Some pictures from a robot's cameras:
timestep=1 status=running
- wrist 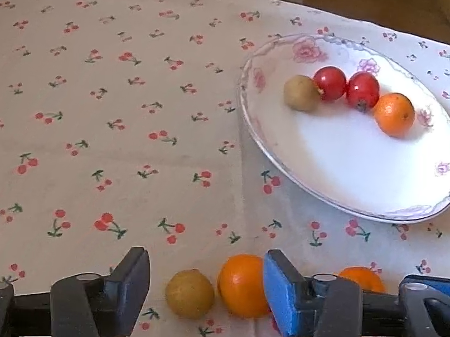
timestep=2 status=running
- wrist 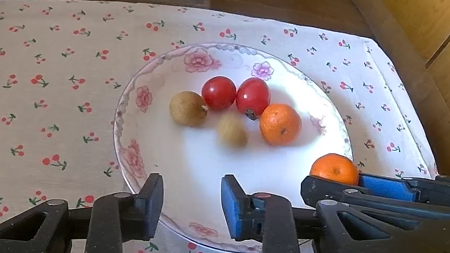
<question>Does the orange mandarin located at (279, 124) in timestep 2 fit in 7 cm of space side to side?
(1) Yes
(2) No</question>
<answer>1</answer>
